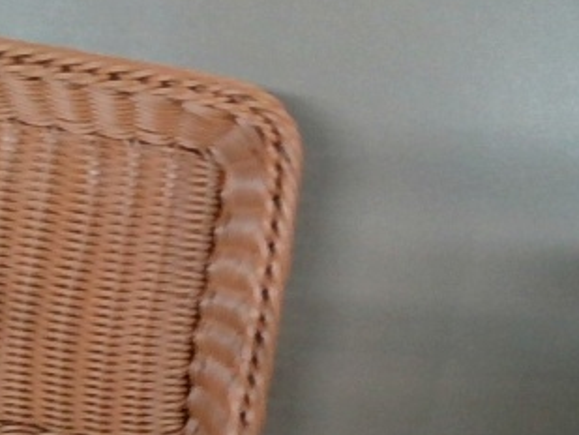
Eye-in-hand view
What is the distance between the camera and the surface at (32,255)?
39.4 cm
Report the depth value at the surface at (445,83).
40.5 cm
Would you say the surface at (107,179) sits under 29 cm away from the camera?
No
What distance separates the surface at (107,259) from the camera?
39.8 cm
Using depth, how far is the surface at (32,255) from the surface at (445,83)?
24.5 cm
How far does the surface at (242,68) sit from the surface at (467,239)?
15.8 cm
